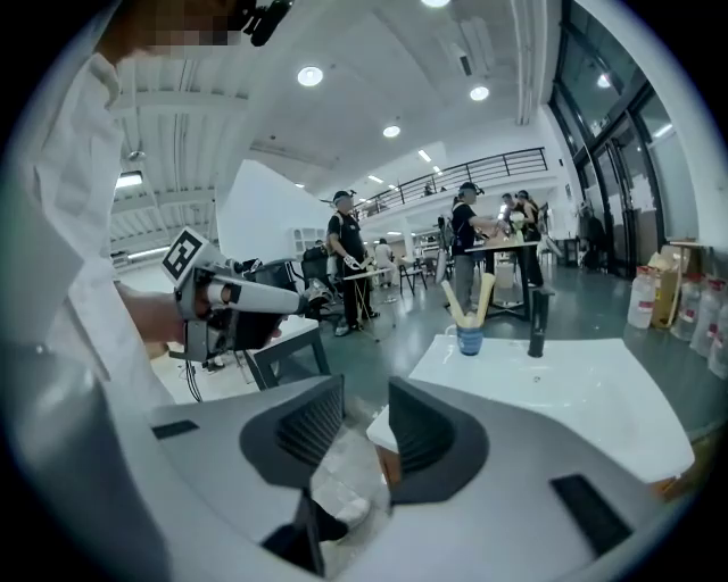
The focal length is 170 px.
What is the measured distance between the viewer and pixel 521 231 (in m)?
1.25

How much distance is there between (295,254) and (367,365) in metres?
3.15

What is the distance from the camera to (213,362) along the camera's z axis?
7.077 ft

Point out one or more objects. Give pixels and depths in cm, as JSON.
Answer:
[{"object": "cup", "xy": [469, 340], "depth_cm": 41.0}]

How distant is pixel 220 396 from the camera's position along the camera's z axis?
142.7 cm

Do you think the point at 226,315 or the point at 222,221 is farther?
the point at 222,221

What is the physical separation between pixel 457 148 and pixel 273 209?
641.5 centimetres

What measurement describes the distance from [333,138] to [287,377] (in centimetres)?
759.4

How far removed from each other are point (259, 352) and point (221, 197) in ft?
9.32

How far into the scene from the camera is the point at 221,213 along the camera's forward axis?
206.6 centimetres

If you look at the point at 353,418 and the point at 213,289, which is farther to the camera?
the point at 353,418

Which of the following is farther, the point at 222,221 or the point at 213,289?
the point at 222,221

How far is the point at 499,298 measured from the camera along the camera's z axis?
2087 millimetres

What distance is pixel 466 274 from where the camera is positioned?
67.84 inches

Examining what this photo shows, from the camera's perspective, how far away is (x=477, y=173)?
4473 millimetres

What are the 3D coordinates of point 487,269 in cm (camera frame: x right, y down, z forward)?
(125.3, -23.4, 156.5)

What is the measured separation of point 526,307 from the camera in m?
1.27

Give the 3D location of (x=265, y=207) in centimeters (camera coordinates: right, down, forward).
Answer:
(-213.5, -179.2, 308.6)
